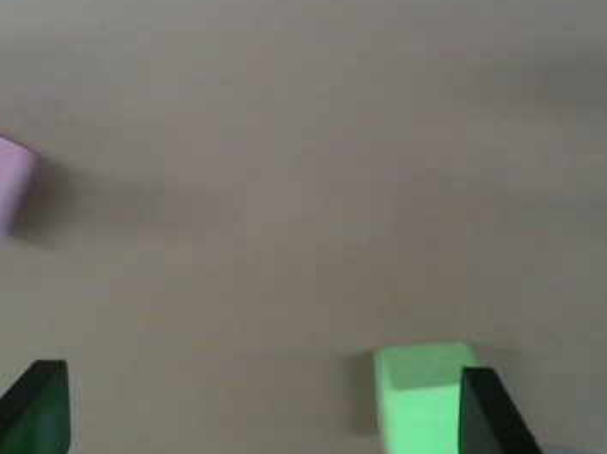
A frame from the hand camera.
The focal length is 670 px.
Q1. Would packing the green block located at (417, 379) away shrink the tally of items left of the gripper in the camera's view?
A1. no

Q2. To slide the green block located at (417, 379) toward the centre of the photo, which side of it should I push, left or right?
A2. right

